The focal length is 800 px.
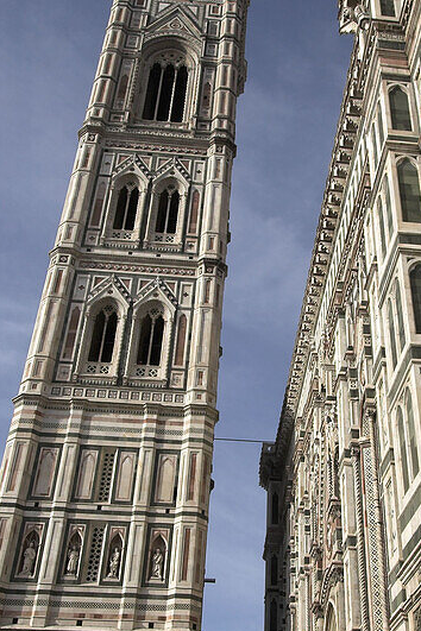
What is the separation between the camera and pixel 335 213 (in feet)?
75.0

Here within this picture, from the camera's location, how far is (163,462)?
29.4 m

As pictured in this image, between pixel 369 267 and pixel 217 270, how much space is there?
17097 millimetres

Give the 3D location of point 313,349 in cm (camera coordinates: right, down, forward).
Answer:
(367, 124, 2806)

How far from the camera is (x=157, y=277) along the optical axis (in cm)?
3374

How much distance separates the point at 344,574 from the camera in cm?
1768

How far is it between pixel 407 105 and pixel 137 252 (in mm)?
20423

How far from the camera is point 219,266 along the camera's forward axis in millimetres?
33992

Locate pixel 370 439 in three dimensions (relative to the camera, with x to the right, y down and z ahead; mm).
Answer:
(3234, 2504, 15730)

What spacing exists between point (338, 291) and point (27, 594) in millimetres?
14355

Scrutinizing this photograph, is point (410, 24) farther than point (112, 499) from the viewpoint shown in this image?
No

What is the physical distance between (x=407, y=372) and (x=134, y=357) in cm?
2090

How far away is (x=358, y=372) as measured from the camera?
1795cm

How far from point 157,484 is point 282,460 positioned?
12037 millimetres

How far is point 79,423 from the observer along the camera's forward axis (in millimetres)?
29648

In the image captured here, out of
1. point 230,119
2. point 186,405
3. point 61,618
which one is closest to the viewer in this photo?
point 61,618

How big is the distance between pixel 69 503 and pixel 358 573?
47.2ft

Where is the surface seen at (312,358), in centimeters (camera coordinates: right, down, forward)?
(366, 155, 2832)

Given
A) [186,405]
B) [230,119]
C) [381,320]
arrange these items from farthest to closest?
[230,119] > [186,405] > [381,320]

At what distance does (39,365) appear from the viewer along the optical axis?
30.6 m

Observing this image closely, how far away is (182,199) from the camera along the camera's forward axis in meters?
36.2

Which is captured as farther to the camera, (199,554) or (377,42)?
(199,554)
